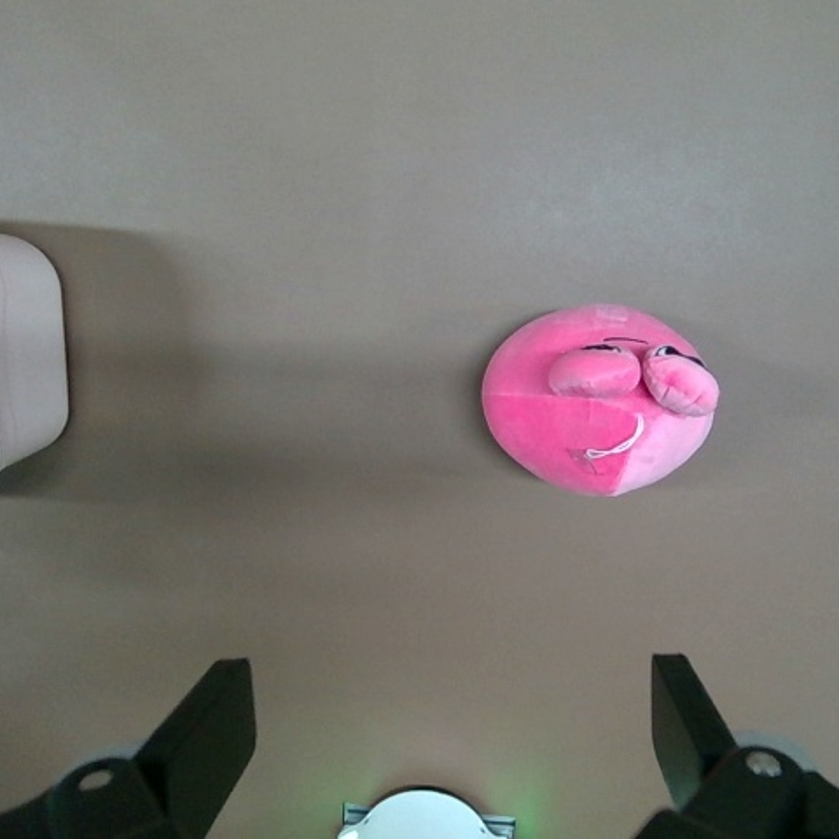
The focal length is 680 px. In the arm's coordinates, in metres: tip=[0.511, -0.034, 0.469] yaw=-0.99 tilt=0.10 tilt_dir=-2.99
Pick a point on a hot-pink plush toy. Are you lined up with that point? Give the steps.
Hot-pink plush toy: at (602, 397)
Going straight down, the gripper lands at: (499, 400)
Error right in the picture: about 0.071 m
Error up in the picture: about 0.015 m
Picture right, in the arm's axes = (cos(yaw), sin(yaw)) = (cos(-0.99), sin(-0.99)) = (0.549, -0.836)
Picture up, in the arm's axes = (-sin(yaw), cos(yaw)) = (0.836, 0.549)
Move = error right * picture right + error up * picture up = 0.071 * (0.549, -0.836) + 0.015 * (0.836, 0.549) = (0.052, -0.051) m
Goal = tip + move = (0.511, -0.034) + (0.052, -0.051) = (0.563, -0.085) m
Distance to move = sqrt(0.052^2 + (-0.051)^2) = 0.073 m
Lined up (within 0.02 m)? 0.073 >= 0.02, so no
